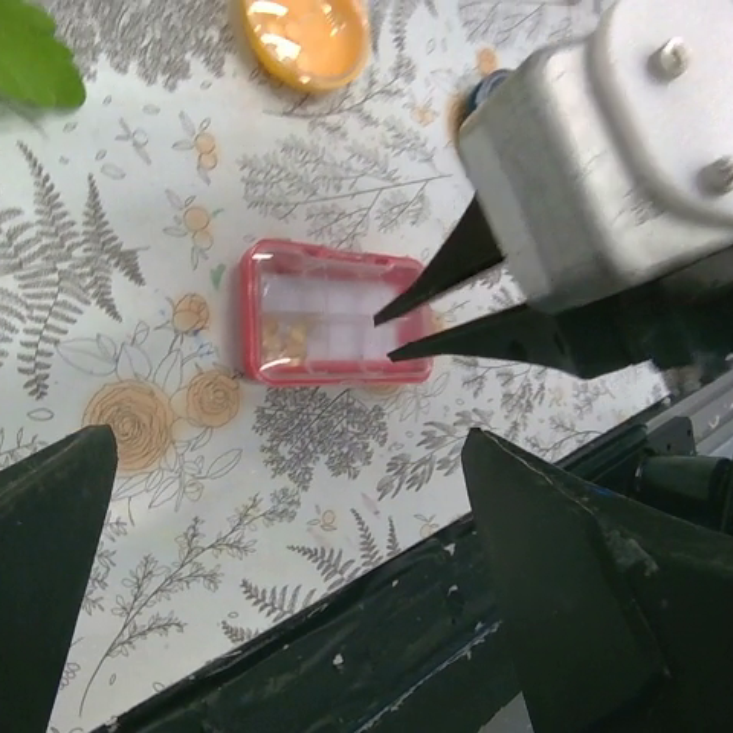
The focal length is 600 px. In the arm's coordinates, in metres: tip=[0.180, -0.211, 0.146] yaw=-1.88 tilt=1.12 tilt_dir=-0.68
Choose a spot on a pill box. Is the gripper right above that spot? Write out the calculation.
Pill box: at (312, 298)
Where the gripper would land: (113, 443)
Error right in the picture ≈ 0.095 m
Error up in the picture ≈ 0.072 m
Picture right, in the arm's axes = (cos(yaw), sin(yaw)) = (cos(-1.88), sin(-1.88)) = (-0.304, -0.953)
Picture up, in the arm's axes = (-sin(yaw), cos(yaw)) = (0.953, -0.304)
Move = error right × picture right + error up × picture up = 0.095 × (-0.304, -0.953) + 0.072 × (0.953, -0.304) = (0.040, -0.112) m
Goal = tip + move = (0.180, -0.211) + (0.040, -0.112) = (0.220, -0.323) m
Length of the move = √(0.040² + (-0.112)²) = 0.119 m
Lined up (within 0.02 m)? 0.119 ≥ 0.02, so no
